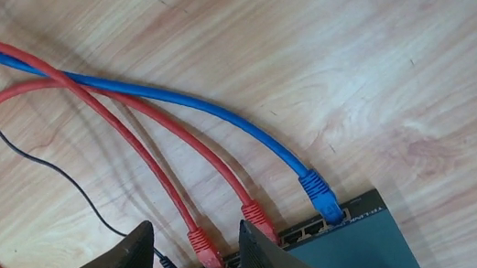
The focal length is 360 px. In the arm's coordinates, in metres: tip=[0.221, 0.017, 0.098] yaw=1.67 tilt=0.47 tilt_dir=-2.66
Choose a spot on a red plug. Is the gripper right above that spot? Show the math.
Red plug: at (208, 254)
Going straight down, the gripper lands at: (220, 168)
Gap right in the image: about -0.006 m
Gap up in the image: about -0.062 m
Image right, in the arm's axes = (cos(yaw), sin(yaw)) = (cos(1.67), sin(1.67)) = (-0.099, 0.995)
Image up, in the arm's axes = (-sin(yaw), cos(yaw)) = (-0.995, -0.099)
Move = gap right * image right + gap up * image up = -0.006 * (-0.099, 0.995) + (-0.062) * (-0.995, -0.099) = (0.062, 0.000) m
New position = tip + move = (0.221, 0.017) + (0.062, 0.000) = (0.283, 0.017) m
Length of the move = sqrt(0.062^2 + 0.000^2) = 0.062 m
Lined up (within 0.02 m)? 0.062 >= 0.02, so no
